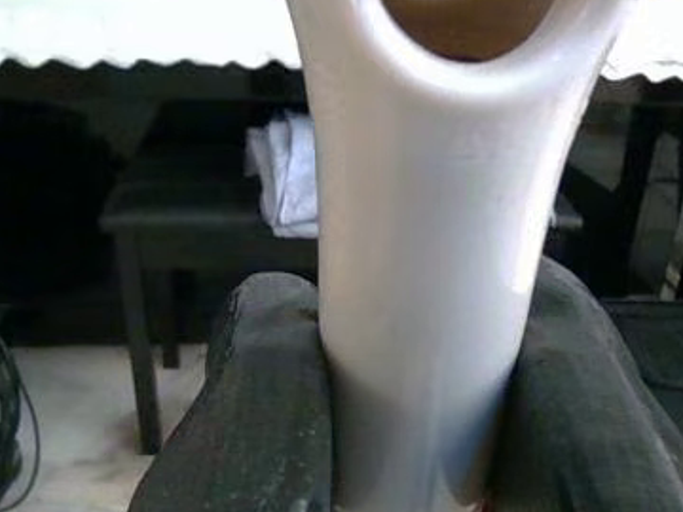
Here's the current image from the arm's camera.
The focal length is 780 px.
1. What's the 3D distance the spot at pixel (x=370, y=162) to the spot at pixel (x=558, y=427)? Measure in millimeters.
Estimated: 28 millimeters.
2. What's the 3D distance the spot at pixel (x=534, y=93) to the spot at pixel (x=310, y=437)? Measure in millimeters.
Estimated: 35 millimeters.
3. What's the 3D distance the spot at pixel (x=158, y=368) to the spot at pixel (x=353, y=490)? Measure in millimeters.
Estimated: 1406 millimeters.
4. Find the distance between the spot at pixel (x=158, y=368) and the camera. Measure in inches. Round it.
The camera is 56 inches from the spot at pixel (x=158, y=368).
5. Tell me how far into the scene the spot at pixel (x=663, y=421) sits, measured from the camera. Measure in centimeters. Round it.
Its depth is about 8 centimeters.
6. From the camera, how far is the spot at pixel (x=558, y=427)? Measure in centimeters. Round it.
Around 7 centimeters.
